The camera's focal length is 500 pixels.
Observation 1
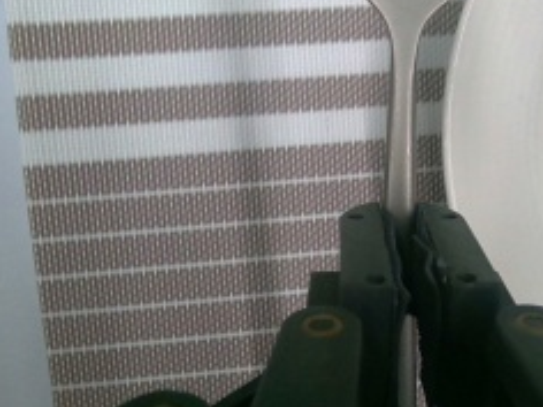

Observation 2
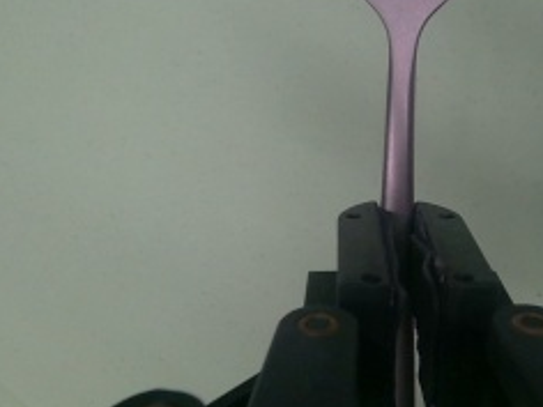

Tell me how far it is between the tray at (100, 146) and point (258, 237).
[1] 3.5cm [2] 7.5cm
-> [2]
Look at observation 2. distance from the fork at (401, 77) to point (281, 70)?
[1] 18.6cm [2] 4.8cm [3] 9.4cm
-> [3]
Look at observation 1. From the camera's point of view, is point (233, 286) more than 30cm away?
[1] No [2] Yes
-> [1]
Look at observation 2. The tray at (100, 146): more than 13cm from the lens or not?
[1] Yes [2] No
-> [1]
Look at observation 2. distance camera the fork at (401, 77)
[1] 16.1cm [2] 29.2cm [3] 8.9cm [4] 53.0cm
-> [3]
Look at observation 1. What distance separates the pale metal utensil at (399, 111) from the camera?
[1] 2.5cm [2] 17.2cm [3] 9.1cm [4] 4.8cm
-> [3]
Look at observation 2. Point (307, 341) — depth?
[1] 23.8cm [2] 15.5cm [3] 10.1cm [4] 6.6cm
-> [4]
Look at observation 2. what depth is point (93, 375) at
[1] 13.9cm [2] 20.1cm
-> [2]
